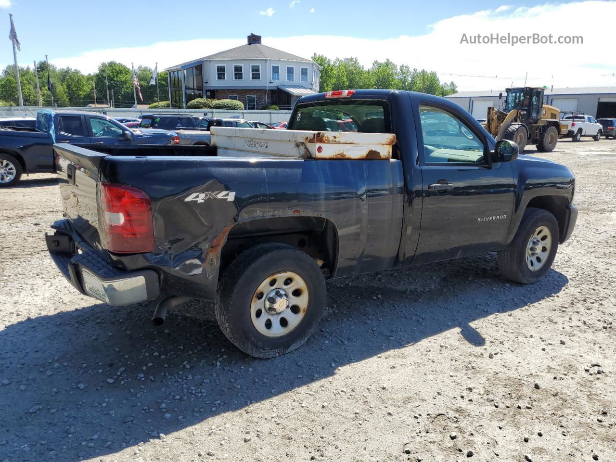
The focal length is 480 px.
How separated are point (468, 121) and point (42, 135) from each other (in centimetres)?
997

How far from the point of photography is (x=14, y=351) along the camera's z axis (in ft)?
12.0

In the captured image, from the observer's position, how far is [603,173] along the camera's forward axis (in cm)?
1578

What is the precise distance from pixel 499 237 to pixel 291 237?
87.5 inches

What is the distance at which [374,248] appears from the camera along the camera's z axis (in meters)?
3.94

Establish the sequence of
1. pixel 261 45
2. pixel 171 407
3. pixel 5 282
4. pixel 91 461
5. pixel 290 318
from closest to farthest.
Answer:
pixel 91 461 → pixel 171 407 → pixel 290 318 → pixel 5 282 → pixel 261 45

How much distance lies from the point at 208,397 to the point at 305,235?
59.6 inches

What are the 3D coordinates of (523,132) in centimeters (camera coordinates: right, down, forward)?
(994, -456, 2228)

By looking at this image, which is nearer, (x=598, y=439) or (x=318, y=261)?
(x=598, y=439)

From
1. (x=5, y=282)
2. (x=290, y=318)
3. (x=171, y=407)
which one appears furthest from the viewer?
(x=5, y=282)

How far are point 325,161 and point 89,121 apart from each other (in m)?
10.1

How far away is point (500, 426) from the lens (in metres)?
2.92

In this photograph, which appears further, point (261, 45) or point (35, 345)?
point (261, 45)

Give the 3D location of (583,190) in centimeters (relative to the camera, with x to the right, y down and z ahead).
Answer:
(688, -102, 1209)

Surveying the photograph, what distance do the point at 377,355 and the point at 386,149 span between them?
63.8 inches

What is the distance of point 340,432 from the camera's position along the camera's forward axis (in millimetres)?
2842

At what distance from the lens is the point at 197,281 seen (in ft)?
10.4

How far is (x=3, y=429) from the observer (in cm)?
276

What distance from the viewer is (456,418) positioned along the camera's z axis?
299cm

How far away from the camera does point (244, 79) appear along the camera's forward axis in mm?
49219

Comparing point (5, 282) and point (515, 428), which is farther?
point (5, 282)

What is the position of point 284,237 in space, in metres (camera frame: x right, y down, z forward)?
(-0.19, 0.05, 3.96)

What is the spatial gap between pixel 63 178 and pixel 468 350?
352cm
